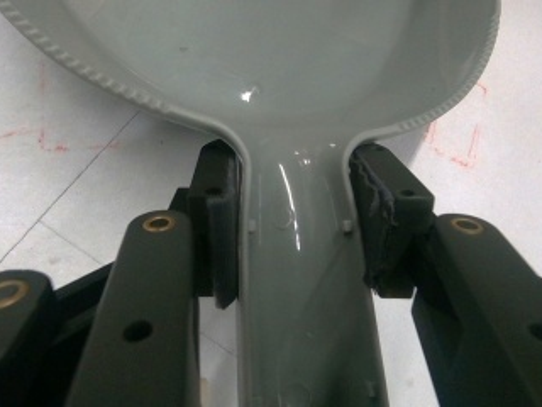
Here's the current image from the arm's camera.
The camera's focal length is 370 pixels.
<question>If I'm looking through this camera, how far away is the spot at pixel (402, 102) (cm)? Roughly is fine. Write numbers in words.</question>
<answer>twelve centimetres</answer>
<question>Which object has the greater depth, the spot at pixel (300, 183) or the spot at pixel (204, 53)?</question>
<answer>the spot at pixel (204, 53)</answer>
<question>How far from the spot at pixel (138, 72) is the spot at pixel (402, 102) (cm)? Roughly is fine. Write numbers in words.</question>
<answer>nine centimetres</answer>
